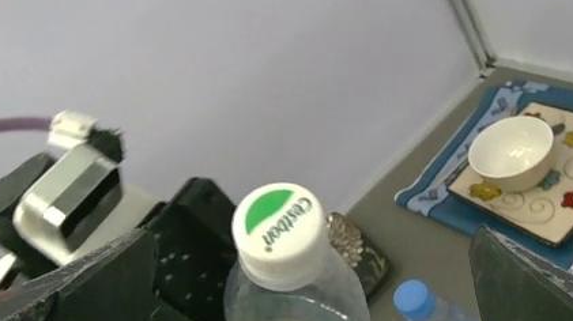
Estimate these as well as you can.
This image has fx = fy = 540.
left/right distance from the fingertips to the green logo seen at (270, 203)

15 mm to the left

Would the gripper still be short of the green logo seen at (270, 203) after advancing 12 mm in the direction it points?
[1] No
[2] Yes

2

